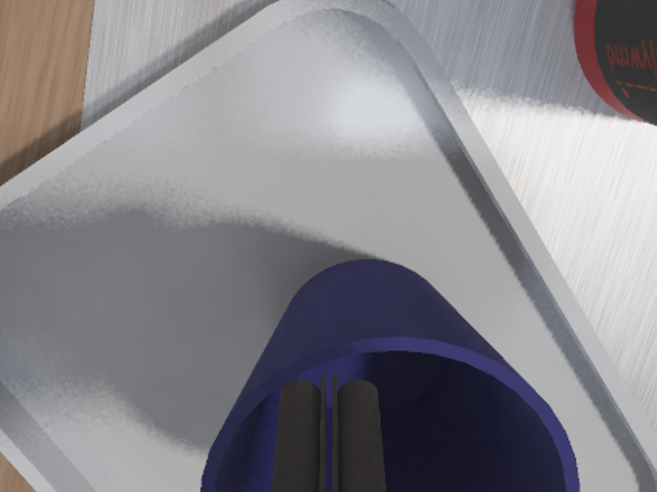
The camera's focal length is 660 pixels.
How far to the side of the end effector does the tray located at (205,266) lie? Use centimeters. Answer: left 3.9 cm
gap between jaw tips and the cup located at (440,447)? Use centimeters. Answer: 9.8 cm
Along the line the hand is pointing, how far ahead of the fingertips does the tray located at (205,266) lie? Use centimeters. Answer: 9.2 cm
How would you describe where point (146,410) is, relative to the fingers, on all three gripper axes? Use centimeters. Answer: left 6.2 cm, down 8.6 cm, forward 7.9 cm
